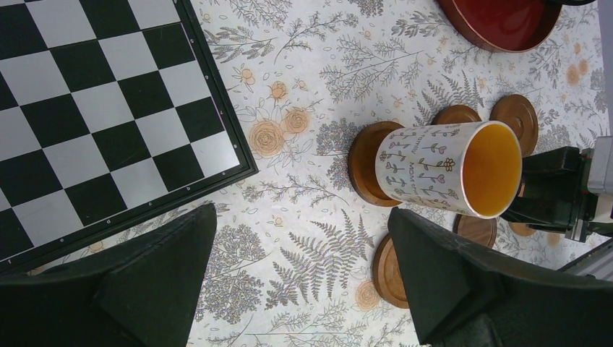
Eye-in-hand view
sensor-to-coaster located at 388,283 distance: 15.7 inches
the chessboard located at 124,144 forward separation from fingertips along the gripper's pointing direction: 4.4 inches
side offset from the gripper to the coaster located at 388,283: right: 4.2 inches
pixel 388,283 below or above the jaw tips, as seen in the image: below
